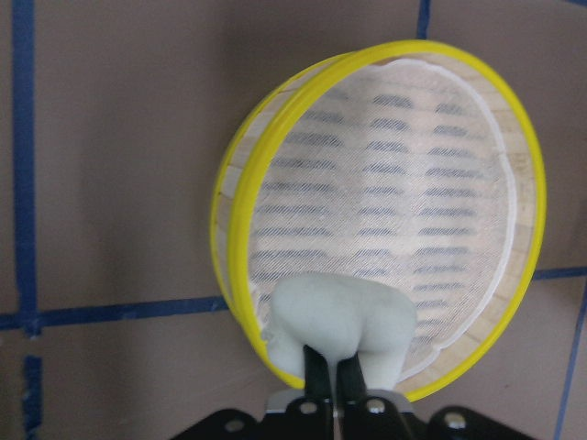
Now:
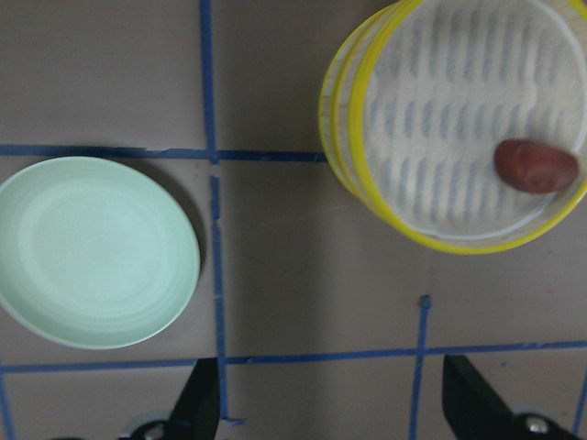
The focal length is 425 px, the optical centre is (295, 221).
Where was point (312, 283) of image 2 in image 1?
out of view
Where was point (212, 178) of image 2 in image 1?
[28, 360]
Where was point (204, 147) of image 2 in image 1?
[14, 308]
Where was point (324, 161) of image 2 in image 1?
[225, 309]
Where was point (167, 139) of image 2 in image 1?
out of view
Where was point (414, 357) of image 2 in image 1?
out of view
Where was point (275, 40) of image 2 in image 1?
[143, 131]
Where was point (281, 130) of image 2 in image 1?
[155, 270]
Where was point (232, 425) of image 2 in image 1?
out of view
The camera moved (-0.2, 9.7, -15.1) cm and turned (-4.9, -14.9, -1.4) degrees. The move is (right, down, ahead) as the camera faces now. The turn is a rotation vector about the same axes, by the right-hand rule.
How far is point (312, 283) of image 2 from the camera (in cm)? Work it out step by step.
Match in image 1: out of view, so can't triangulate
Depth by eye ≈ 47.8 cm
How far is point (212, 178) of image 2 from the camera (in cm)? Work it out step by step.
Match in image 1: (28, 360)
Lens distortion: small
With the camera's turn undone = (28, 360) rotated by (4.9, 14.9, 1.4) degrees = (165, 303)
Shift in y = 303 - 178 = 125 px
Pixels from centre = 303 - 221 = 82 px
Depth = (focal length * move down - pixels from centre * move ahead) / shift = (425 * 9.7 - 82 * (-15.1)) / 125 = (4122.5 - (-1238.2)) / 125 = 5360.7 / 125 = 42.9 cm
